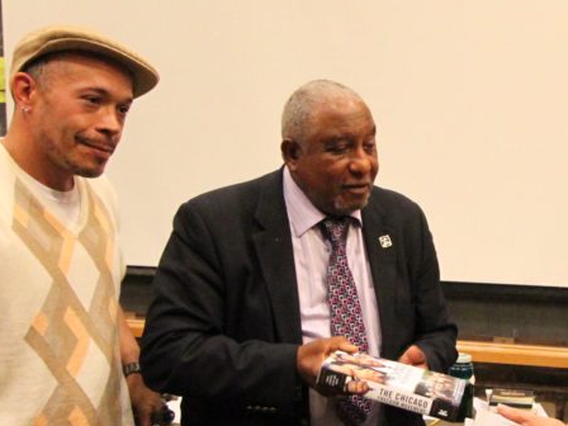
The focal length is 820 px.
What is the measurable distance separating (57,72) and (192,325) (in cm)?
51

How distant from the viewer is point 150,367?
1686 millimetres

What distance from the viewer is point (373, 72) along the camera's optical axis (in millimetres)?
2997

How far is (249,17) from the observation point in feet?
10.3

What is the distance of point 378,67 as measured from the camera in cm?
299

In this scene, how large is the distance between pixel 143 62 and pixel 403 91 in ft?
4.68

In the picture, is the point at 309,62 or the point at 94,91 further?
the point at 309,62

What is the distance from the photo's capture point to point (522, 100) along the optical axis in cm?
282

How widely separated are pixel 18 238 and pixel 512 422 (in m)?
0.93

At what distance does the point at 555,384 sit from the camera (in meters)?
2.79

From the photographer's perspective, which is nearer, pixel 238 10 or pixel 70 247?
pixel 70 247

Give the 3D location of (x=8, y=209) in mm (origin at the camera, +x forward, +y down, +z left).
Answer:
(1594, 3, 469)

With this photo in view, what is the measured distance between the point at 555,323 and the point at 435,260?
3.85 feet

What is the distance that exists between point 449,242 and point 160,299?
1.48m

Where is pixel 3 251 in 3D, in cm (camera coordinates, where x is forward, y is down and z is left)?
(156, 8, 47)

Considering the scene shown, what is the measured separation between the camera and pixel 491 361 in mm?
2821

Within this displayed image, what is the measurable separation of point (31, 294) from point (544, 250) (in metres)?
1.84

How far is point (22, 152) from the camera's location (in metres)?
1.66

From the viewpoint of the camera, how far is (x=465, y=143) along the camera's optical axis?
2902 millimetres

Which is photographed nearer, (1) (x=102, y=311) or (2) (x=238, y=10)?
(1) (x=102, y=311)

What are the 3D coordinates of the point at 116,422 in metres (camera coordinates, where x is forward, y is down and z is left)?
(1.73, 0.43, 0.33)
